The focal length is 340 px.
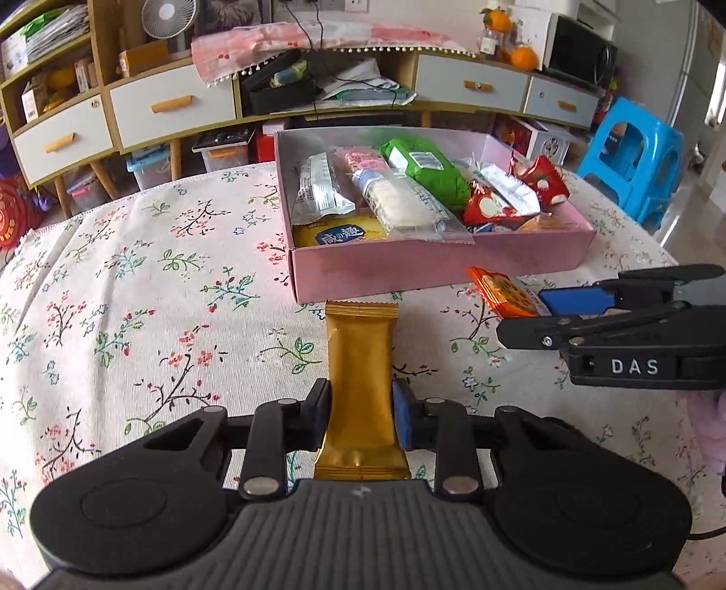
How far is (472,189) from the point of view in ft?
0.885

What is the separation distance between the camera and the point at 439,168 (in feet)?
0.850

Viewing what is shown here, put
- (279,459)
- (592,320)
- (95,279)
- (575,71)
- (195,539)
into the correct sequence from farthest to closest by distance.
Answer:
(575,71), (95,279), (592,320), (279,459), (195,539)

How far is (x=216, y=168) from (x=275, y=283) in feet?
3.008

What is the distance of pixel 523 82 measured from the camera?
922 millimetres

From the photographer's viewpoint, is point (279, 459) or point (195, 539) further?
point (279, 459)

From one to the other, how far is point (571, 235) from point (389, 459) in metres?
0.218

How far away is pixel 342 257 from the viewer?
18.8 cm

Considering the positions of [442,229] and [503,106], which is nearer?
[442,229]

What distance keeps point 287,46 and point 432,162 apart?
2.498 feet

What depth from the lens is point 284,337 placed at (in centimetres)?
19.3

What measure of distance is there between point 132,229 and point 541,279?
1.180 ft

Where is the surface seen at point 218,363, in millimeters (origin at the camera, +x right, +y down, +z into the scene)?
(-80, 31, 179)

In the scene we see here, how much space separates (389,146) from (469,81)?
90.3 centimetres

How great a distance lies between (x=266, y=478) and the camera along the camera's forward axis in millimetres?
63

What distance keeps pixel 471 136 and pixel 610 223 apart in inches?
8.19

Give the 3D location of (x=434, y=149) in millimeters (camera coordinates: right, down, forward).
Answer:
(69, -145, 280)

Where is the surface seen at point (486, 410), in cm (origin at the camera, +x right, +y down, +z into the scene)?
(7.0, 5.6, 17.2)

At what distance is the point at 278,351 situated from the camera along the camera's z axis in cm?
18.7

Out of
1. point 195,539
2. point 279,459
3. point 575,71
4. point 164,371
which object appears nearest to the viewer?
point 195,539

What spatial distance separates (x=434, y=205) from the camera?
8.01 inches

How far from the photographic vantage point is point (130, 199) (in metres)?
0.289

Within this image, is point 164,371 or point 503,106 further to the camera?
point 503,106
